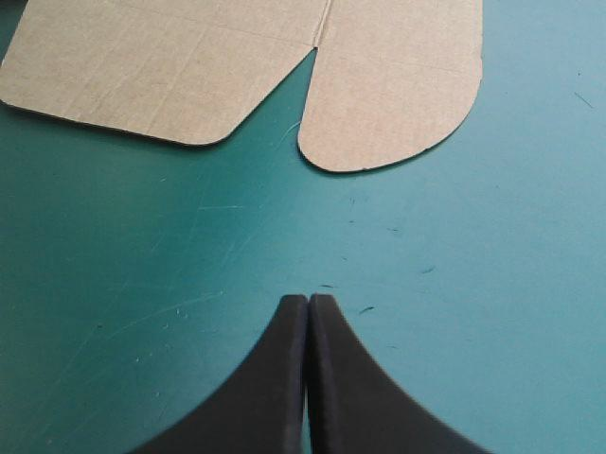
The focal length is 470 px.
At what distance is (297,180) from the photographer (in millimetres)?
227

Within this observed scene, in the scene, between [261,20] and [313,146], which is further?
[261,20]

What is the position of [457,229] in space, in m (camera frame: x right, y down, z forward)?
(0.071, 0.011, 0.215)

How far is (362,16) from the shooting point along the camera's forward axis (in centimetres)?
30.4

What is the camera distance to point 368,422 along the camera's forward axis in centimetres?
6.7

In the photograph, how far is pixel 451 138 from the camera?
247 mm

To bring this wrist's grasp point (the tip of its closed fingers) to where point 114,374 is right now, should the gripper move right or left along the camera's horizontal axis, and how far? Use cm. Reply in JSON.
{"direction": "left", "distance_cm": 7.0}

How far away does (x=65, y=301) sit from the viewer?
0.613ft

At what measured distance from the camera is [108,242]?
0.665ft

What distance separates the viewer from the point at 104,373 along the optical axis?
17.2 centimetres

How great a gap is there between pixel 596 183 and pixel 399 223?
0.342ft

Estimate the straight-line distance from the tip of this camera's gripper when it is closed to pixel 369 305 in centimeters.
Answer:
7.5

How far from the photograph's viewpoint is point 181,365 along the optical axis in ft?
0.574

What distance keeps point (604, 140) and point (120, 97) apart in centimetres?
25.8

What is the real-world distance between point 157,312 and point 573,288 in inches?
6.81

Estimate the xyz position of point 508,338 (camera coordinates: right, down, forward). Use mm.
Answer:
(82, 53, 187)

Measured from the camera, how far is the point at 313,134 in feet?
0.798

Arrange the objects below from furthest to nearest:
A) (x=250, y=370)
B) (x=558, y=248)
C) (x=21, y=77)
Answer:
1. (x=21, y=77)
2. (x=558, y=248)
3. (x=250, y=370)

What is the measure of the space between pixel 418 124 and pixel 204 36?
0.139 meters

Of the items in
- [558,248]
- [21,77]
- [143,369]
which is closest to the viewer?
[143,369]

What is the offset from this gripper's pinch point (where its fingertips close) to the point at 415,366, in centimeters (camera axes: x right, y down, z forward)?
(4.2, 2.9, 5.6)

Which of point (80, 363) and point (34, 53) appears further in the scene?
point (34, 53)

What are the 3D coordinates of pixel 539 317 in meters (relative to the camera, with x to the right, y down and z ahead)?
(0.097, 0.046, 0.192)

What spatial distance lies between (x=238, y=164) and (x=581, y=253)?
0.163 m

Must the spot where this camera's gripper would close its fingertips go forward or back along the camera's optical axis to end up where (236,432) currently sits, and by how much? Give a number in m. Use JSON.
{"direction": "back", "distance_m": 0.059}

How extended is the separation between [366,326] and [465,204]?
8.0cm

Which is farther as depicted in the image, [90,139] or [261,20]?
[261,20]
